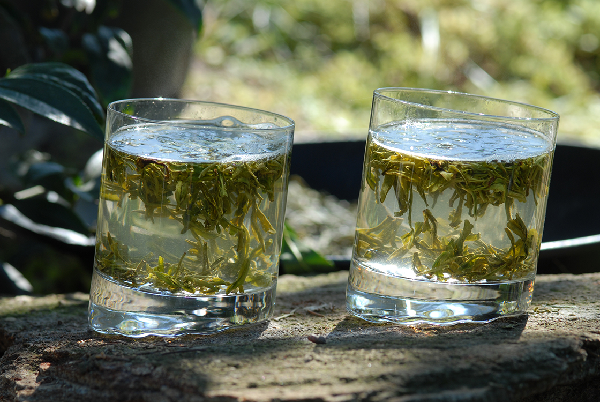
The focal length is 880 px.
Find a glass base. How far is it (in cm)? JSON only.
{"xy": [433, 299], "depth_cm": 36.1}
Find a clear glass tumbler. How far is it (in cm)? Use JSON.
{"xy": [188, 217], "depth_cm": 34.4}
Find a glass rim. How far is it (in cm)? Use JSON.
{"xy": [199, 102], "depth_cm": 38.7}
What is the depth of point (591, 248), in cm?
46.4
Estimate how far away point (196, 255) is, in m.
0.35
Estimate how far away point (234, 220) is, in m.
0.35
